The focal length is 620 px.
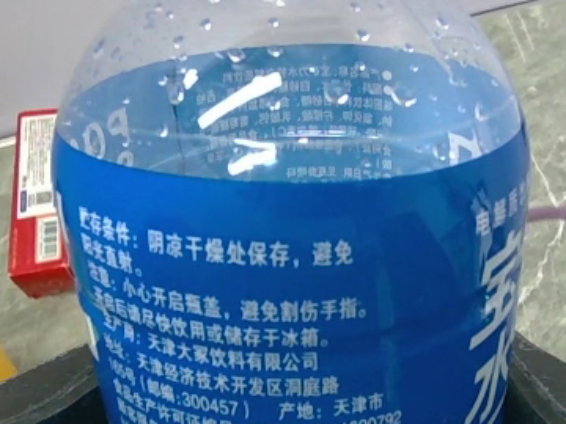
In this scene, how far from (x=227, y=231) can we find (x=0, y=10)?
59.8cm

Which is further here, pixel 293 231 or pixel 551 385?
pixel 551 385

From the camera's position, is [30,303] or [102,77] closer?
[102,77]

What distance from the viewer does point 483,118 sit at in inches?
2.80

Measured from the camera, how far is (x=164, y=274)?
2.65 inches

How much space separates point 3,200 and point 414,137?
622mm

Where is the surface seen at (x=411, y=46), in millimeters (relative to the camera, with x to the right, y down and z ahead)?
(15, -20, 72)

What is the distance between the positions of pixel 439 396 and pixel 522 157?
32mm

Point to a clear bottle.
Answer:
(297, 280)

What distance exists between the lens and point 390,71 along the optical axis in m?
0.070

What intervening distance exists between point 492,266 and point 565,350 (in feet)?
1.577

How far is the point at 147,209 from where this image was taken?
6.6cm

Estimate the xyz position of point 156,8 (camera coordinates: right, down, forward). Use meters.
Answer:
(-0.016, -0.025, 0.080)

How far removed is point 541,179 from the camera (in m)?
0.602

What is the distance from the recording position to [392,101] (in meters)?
0.068

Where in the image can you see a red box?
(35,203)

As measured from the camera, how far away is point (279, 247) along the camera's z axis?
2.48 inches

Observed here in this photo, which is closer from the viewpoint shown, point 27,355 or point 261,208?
point 261,208

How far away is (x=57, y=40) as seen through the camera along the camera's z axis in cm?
61.9
